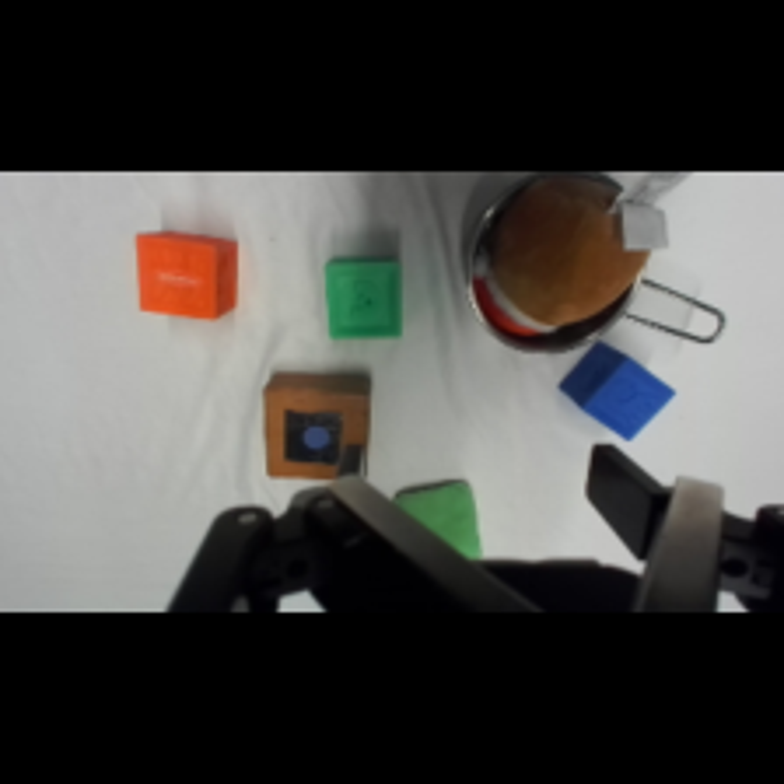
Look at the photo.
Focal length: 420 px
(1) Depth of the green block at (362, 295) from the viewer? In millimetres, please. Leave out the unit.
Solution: 322
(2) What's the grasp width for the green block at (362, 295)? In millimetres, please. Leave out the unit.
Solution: 53
